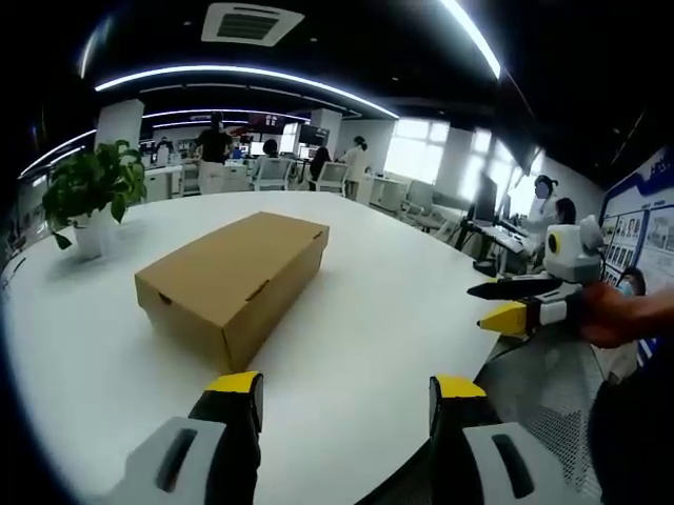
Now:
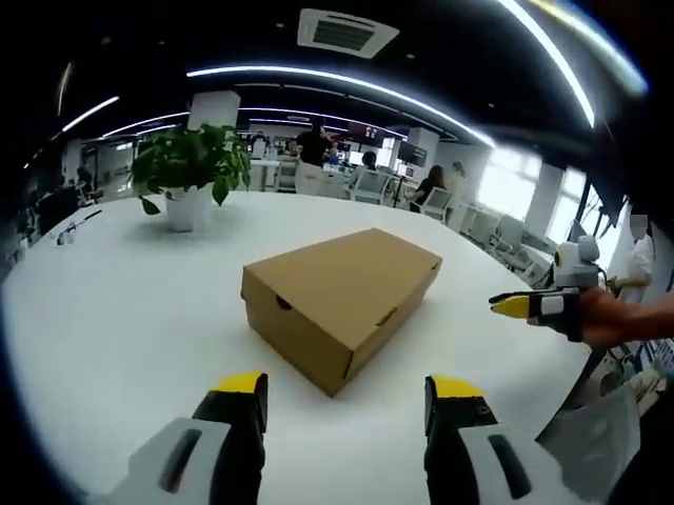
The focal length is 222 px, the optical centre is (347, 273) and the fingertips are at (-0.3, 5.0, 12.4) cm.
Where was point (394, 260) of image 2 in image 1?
[274, 237]
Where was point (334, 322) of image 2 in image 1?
[207, 305]
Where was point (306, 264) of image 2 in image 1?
[188, 259]
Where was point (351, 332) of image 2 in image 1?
[222, 311]
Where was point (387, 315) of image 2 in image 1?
[257, 289]
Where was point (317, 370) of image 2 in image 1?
[213, 353]
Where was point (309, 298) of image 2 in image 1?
[188, 288]
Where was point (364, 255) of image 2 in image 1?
[244, 238]
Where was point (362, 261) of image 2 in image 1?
[241, 244]
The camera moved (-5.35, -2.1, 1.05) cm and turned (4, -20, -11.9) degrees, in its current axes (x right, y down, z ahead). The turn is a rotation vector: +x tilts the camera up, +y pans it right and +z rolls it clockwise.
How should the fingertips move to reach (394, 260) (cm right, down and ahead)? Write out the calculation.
Same point in image 1: (274, 237)
Lens distortion: too large to triangulate
Depth ≈ 32.8 cm
Right of the camera ≈ 7.1 cm
Down from the camera ≈ -1.9 cm
From the fingertips = (right, down, depth) − fingertips = (7.1, -1.9, 32.8) − (-0.3, 5.0, 12.4) = (7.4, -6.9, 20.4) cm
Is that point where the fingertips would close? no
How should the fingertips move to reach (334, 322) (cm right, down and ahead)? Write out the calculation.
Same point in image 1: (207, 305)
Lens distortion: too large to triangulate
Depth ≈ 18.9 cm
Right of the camera = (x − centre x) × depth ÷ focal length = (334 − 347) × 18.9 ÷ 222 = -1.1 cm
Down from the camera = (y − centre y) × depth ÷ focal length = (322 − 273) × 18.9 ÷ 222 = 4.2 cm
From the fingertips = (right, down, depth) − fingertips = (-1.1, 4.2, 18.9) − (-0.3, 5.0, 12.4) = (-0.8, -0.8, 6.5) cm
Is that point where the fingertips would close? no
